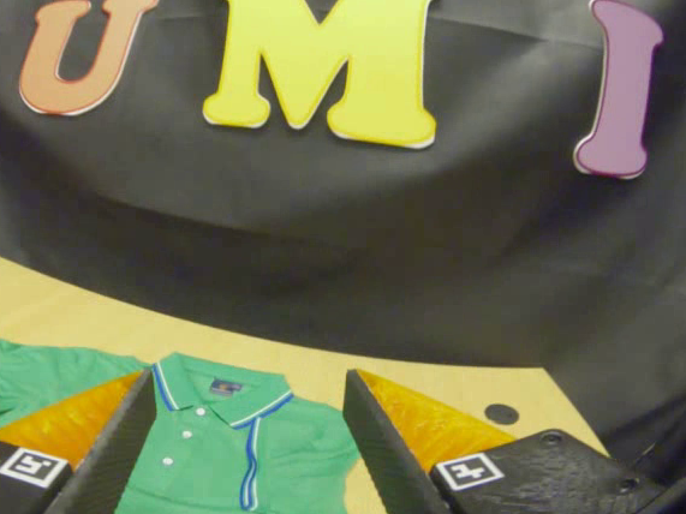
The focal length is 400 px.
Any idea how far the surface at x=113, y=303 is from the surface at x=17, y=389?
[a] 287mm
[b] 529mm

[a] 287mm

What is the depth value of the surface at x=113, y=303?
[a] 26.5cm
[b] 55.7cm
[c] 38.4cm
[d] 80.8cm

[b] 55.7cm

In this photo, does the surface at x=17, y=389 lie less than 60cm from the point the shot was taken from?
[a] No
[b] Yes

[b] Yes

